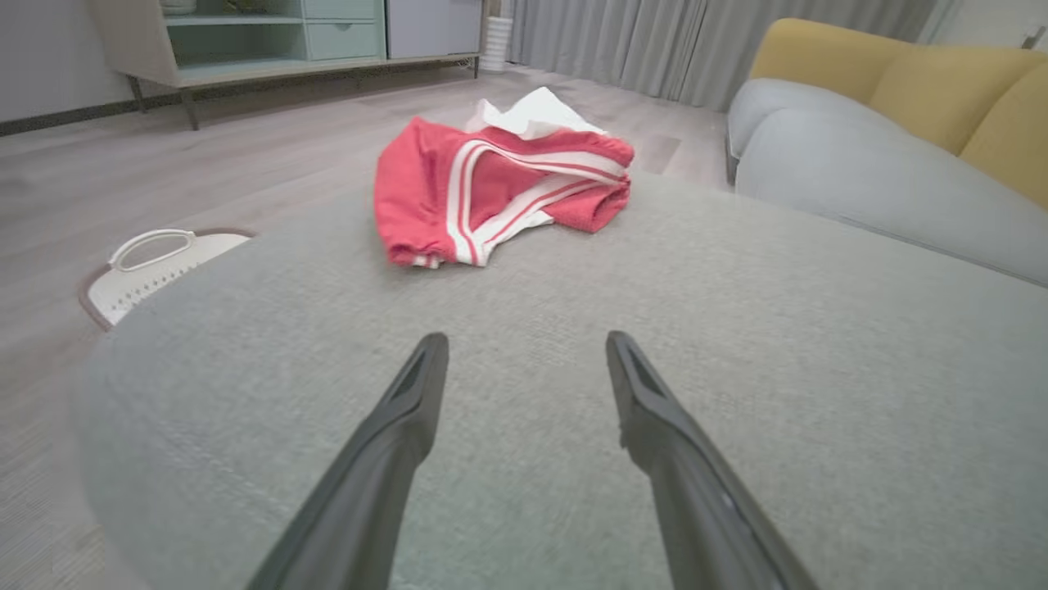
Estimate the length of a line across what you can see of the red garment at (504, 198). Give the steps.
Physical size ≈ 18.6 cm
Edge pixels: (374, 189), (622, 207)
Apparent size = sqrt((622 - 374)^2 + (207 - 189)^2) = 249 px
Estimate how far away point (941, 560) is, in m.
0.137
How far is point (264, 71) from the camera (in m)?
1.468
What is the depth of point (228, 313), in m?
0.205
